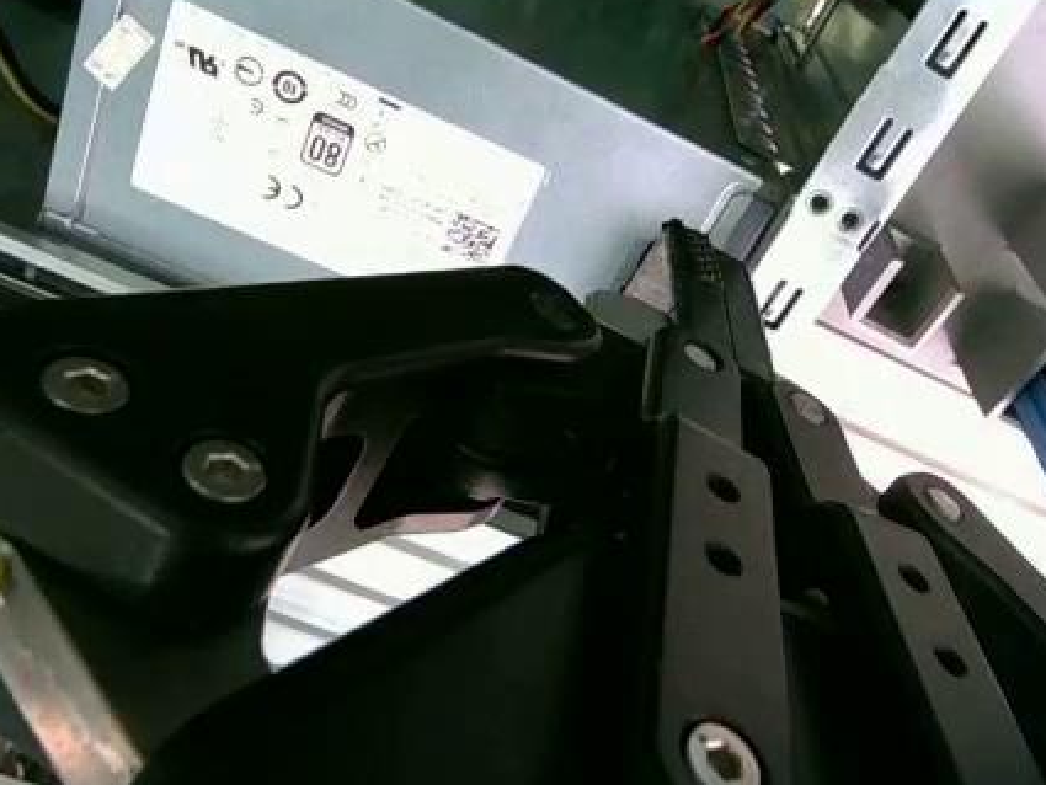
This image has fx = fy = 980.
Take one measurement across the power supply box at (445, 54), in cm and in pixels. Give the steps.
True size ≈ 14.6 cm
Endpoints: (76, 45), (713, 61)
Size in the image = √((713 − 76)² + (61 − 45)²) = 637 px
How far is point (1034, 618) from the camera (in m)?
0.100
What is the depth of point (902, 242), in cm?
35.9
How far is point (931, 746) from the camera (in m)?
0.072
